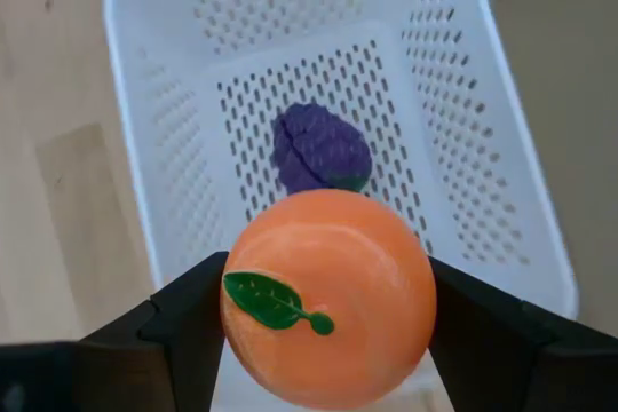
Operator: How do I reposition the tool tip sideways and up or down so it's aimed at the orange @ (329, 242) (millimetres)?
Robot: 3 to the left, then 23 up
